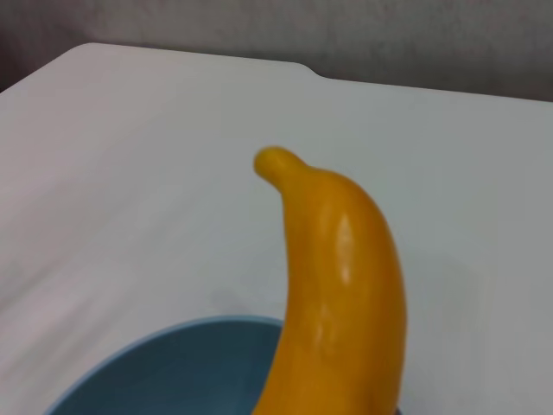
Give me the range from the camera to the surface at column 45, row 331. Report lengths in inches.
14.4 inches.
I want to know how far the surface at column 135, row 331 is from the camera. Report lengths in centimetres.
34.7 centimetres.
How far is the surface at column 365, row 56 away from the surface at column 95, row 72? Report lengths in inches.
15.0 inches.
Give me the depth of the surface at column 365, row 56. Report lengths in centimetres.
55.3 centimetres.
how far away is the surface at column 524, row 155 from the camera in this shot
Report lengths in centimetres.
40.1 centimetres.
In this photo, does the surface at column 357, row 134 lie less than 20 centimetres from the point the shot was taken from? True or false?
False.
